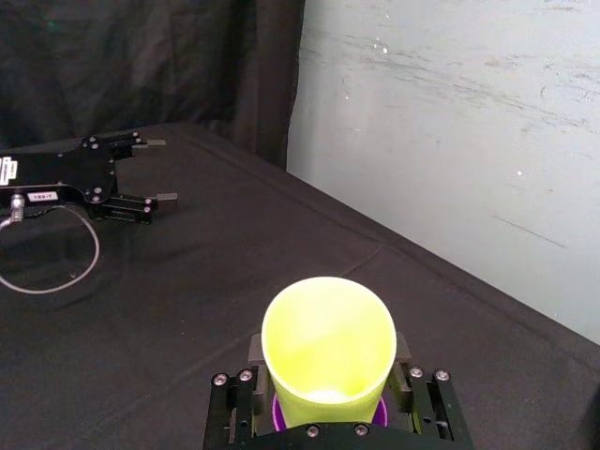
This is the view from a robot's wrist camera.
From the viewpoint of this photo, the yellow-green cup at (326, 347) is 188 millimeters away.
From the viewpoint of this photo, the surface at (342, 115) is 868 millimeters away.
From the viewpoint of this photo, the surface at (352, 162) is 891 millimeters away.
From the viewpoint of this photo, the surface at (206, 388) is 297 millimeters away.
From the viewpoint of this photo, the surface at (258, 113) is 888 millimeters away.
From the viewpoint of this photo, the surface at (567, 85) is 522 millimeters away.
